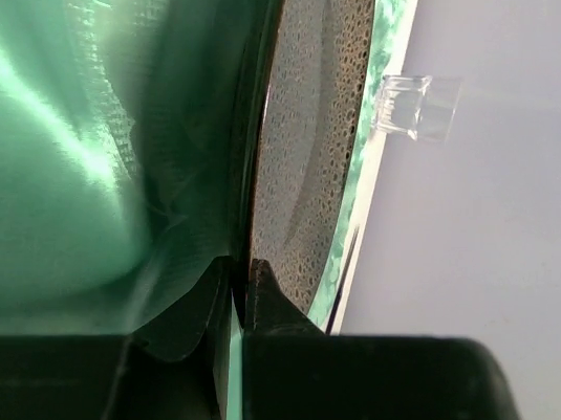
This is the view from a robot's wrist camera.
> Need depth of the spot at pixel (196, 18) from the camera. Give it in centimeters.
13.1 cm.
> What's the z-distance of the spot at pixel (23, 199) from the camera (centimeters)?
9.2 cm.
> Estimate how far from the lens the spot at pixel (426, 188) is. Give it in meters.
0.737 m.
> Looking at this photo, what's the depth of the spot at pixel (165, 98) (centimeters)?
12.6 cm.
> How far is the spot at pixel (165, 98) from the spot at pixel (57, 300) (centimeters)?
6.7 cm.
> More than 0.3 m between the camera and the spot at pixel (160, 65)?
No.
